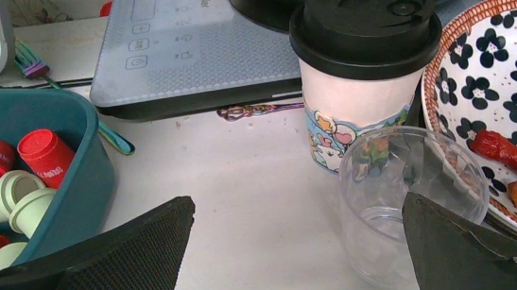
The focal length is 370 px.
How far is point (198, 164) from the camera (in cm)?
29.7
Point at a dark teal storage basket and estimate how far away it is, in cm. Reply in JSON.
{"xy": [75, 217], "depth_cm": 21.8}
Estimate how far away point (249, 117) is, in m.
0.328
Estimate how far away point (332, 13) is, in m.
0.202
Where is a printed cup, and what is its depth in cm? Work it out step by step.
Pixel: (28, 211)
Edges: (17, 232), (42, 189)
Size in pixels = sqrt((42 - 17)**2 + (232 - 189)**2) = 50 px
Real size ~ 3.0 cm
Depth = focal length * real size / size in pixels = 370 * 3.0 / 50 = 22.2 cm
